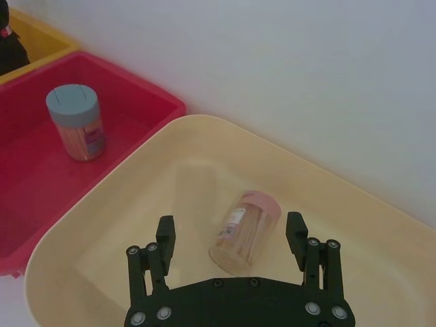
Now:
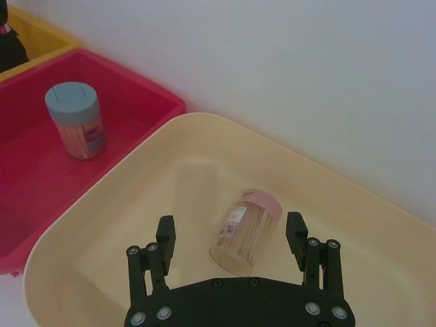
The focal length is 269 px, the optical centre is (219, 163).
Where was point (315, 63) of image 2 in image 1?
[314, 66]
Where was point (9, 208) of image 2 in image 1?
[10, 209]
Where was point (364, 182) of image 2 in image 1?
[363, 184]
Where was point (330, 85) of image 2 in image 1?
[328, 87]
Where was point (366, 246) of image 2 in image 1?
[365, 248]
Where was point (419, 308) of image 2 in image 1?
[418, 309]
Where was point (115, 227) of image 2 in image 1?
[115, 229]
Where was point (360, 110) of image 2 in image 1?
[358, 112]
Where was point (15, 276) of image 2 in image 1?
[16, 277]
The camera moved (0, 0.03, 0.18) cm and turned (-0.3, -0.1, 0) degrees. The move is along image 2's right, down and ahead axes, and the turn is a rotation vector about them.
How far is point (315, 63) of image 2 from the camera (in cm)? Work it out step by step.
Same point in image 1: (314, 66)
Lens distortion: small
With the camera's turn undone = (314, 66) rotated by (0.3, 0.1, 0) degrees = (315, 64)
Shift in y = 64 - 63 = 1 px, too small to triangulate
Estimated depth ≈ 24.2 cm
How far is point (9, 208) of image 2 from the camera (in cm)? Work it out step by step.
Same point in image 1: (10, 209)
Lens distortion: small
With the camera's turn undone = (10, 209) rotated by (0.3, 0.1, 0) degrees = (11, 207)
Shift in x = 11 - 9 = 2 px, too small to triangulate
Estimated depth ≈ 27.5 cm
